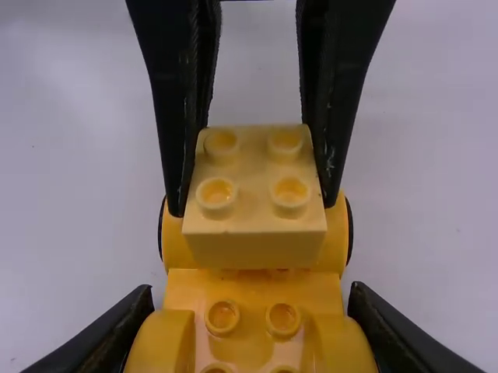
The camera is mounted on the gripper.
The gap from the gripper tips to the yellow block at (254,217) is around 1.5 inches.
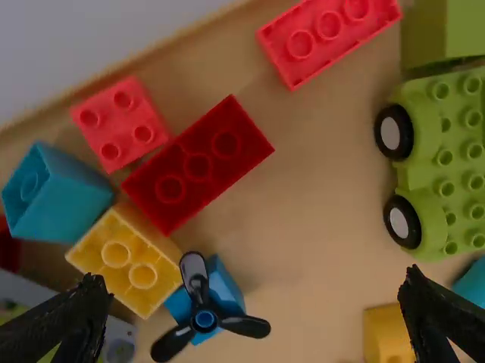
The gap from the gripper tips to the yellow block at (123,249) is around 3.1 inches.
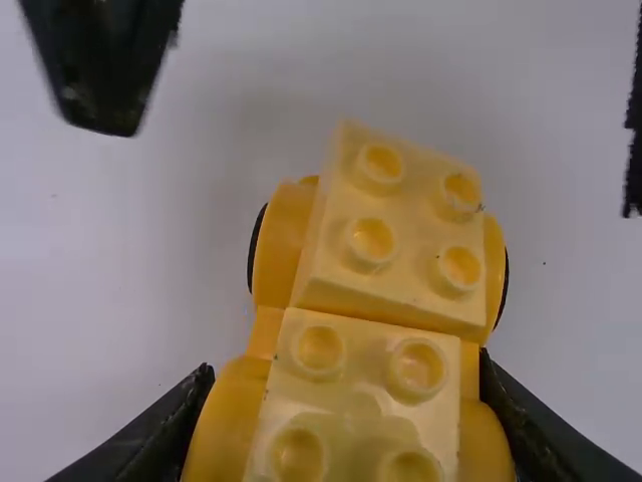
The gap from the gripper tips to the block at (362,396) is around 1.4 inches.
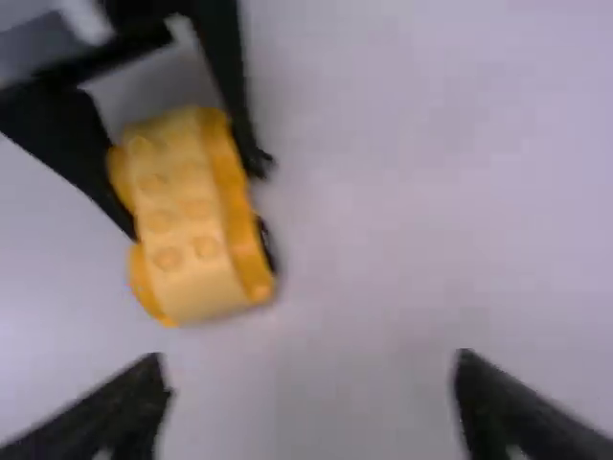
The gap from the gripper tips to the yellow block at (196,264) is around 2.7 inches.
